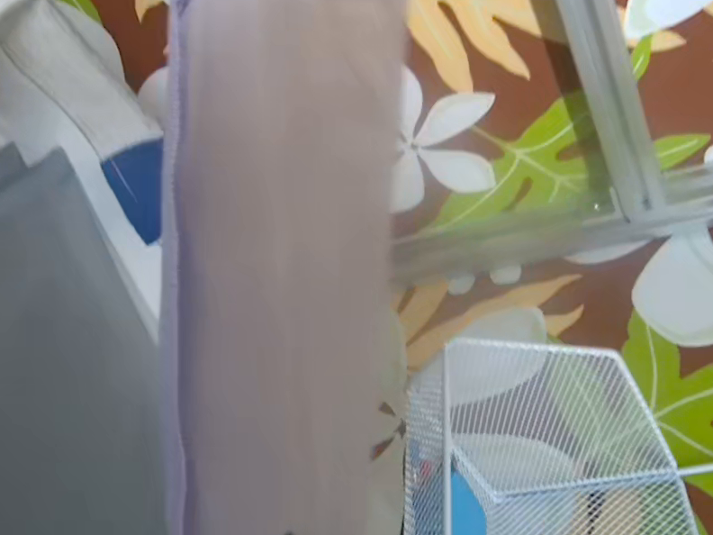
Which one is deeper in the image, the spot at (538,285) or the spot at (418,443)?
Checking the spot at (418,443) against the spot at (538,285), the farther from the camera turns out to be the spot at (538,285).

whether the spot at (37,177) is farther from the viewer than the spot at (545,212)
No.

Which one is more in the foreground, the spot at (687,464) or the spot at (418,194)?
The spot at (687,464) and the spot at (418,194) differ in depth, and the closer of them is the spot at (687,464).

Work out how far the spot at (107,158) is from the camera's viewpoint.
The z-distance from the camera to the spot at (107,158) is 0.234 meters.

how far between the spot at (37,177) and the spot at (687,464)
The estimated distance from the spot at (687,464) to the spot at (37,177) is 0.381 meters.

